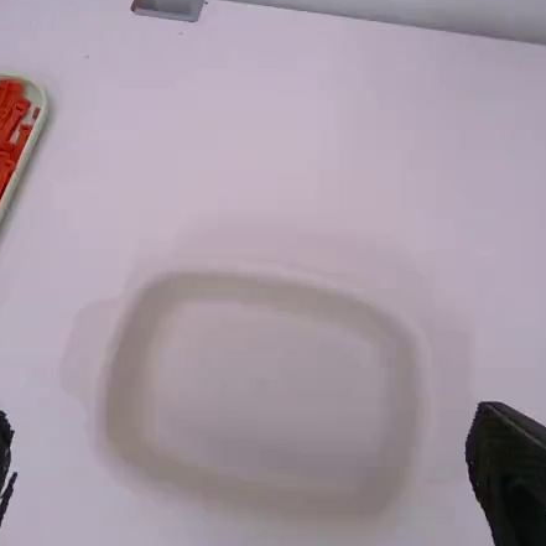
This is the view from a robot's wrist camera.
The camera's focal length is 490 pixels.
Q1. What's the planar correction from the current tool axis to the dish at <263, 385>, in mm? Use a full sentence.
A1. The in-plane displacement from the gripper axis to the dish at <263, 385> amounts to 14 millimetres to the right and 142 millimetres down.

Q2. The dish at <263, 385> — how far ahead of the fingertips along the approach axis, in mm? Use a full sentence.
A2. In the pointing direction, the distance still to close between the jaws and the dish at <263, 385> is 178 millimetres.

